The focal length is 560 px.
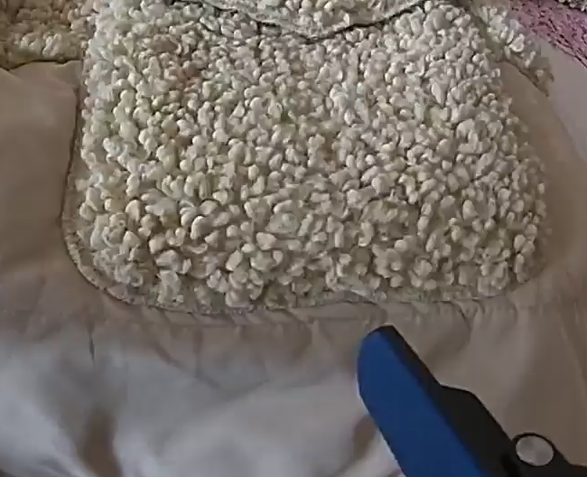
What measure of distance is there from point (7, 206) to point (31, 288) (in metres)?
0.023

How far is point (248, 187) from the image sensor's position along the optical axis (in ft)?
0.468

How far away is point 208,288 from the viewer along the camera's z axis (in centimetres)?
13.6

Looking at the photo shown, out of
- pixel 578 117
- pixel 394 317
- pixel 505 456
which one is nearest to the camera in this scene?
pixel 505 456

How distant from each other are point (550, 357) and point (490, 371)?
0.024m

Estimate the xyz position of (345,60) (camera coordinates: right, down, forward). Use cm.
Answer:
(1.9, -5.7, 17.7)

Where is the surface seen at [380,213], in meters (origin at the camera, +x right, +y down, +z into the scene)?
(0.023, -0.006, 0.147)

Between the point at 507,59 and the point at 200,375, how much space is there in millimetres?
168

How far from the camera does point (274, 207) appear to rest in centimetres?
14.3

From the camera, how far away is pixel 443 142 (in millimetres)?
159

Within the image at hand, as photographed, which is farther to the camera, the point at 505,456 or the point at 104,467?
the point at 104,467

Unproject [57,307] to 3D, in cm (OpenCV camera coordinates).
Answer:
(-5.7, 1.8, 12.8)

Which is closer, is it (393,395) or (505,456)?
(505,456)

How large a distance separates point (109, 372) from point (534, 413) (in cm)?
12.4

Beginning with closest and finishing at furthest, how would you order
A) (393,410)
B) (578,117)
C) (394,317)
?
1. (393,410)
2. (394,317)
3. (578,117)

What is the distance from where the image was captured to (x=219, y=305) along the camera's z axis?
0.452 feet

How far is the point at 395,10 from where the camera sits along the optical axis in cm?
18.8

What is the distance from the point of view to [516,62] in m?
0.207

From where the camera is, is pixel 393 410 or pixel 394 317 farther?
pixel 394 317

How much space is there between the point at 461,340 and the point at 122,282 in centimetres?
9.6

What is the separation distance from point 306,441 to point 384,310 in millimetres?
40

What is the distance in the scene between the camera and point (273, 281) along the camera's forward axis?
140mm

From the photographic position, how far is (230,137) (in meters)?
0.148
